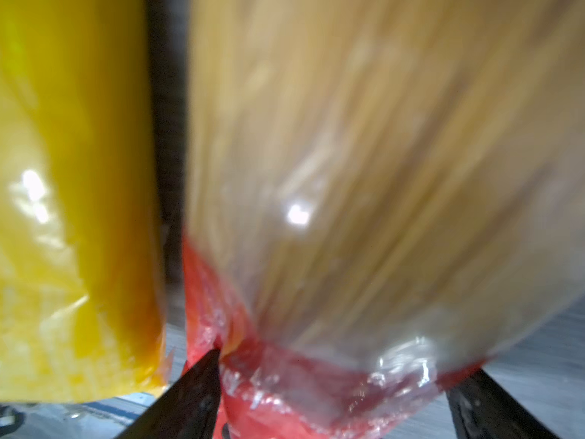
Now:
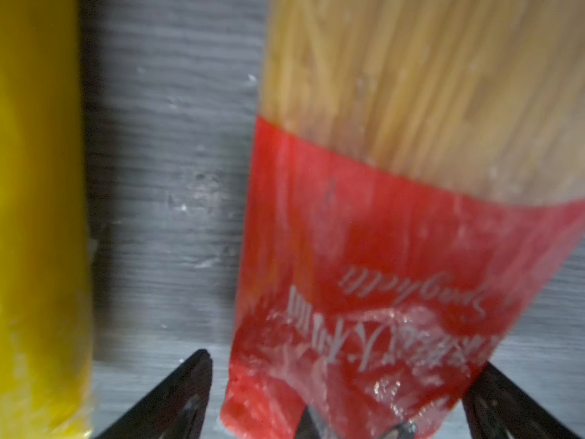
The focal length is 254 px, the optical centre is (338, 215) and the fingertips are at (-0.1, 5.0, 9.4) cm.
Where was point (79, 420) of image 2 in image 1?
[157, 377]
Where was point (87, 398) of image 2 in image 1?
[163, 360]
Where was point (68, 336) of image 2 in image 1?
[146, 312]
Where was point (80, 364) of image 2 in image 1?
[156, 333]
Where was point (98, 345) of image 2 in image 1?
[171, 312]
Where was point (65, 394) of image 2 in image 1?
[144, 360]
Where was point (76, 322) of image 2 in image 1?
[152, 299]
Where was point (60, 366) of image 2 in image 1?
[140, 337]
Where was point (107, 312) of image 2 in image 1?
[176, 286]
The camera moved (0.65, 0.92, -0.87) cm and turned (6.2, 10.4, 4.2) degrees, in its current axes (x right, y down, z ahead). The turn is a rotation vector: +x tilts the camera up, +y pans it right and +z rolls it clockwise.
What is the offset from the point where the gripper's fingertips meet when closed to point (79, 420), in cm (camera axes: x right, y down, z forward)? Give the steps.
Match in image 1: (157, 377)
Lens distortion: small
Corrected for the turn = (157, 377) rotated by (-6.2, -10.4, -4.2) degrees = (71, 472)
Shift in y = 472 − 420 = 52 px
Pixels from centre = 472 − 215 = 257 px
Depth = (focal length × move down − pixels from centre × move ahead) ÷ shift = (254 × 0.92 − 257 × (-0.87)) ÷ 52 = (233.68 − (-223.59)) ÷ 52 = 457.27 ÷ 52 = 8.8 cm
Right of the camera ≈ -9.0 cm
Down from the camera ≈ 6.7 cm
From the fingertips = (right, down, depth) − fingertips = (-9.0, 6.7, 8.8) − (-0.1, 5.0, 9.4) = (-8.9, 1.7, -0.6) cm
Would closing now pinch that exact spot? no
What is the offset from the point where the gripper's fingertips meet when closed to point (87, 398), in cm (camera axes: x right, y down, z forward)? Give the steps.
Match in image 1: (163, 360)
Lens distortion: small
Corrected for the turn = (163, 360) rotated by (-6.2, -10.4, -4.2) degrees = (80, 447)
Shift in y = 447 − 398 = 49 px
Pixels from centre = 447 − 215 = 232 px
Depth = (focal length × move down − pixels from centre × move ahead) ÷ shift = (254 × 0.92 − 232 × (-0.87)) ÷ 49 = (233.68 − (-201.84)) ÷ 49 = 435.52 ÷ 49 = 8.9 cm
Right of the camera ≈ -8.8 cm
Down from the camera ≈ 6.0 cm
From the fingertips = (right, down, depth) − fingertips = (-8.8, 6.0, 8.9) − (-0.1, 5.0, 9.4) = (-8.7, 1.0, -0.5) cm
Would closing now pinch that exact spot? no
